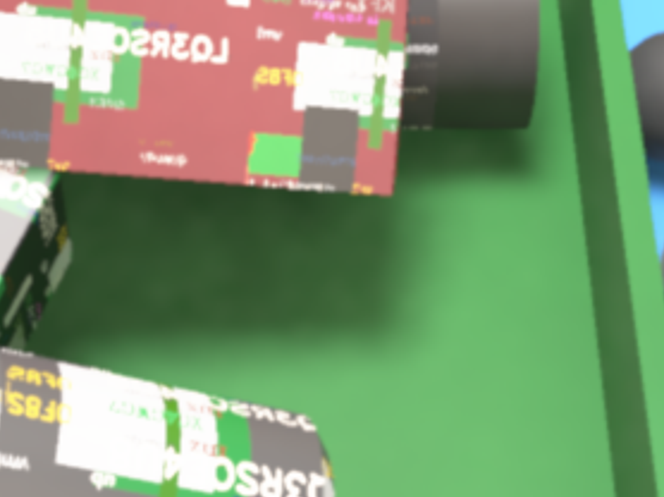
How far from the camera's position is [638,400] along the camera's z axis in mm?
555

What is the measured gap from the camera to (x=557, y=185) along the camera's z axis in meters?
0.686

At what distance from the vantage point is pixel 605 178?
0.620 metres

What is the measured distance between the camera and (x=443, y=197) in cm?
68.2

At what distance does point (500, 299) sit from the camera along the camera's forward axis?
0.653m

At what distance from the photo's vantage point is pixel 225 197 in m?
0.682

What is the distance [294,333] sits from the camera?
2.112 feet

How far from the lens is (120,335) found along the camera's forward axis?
25.32 inches
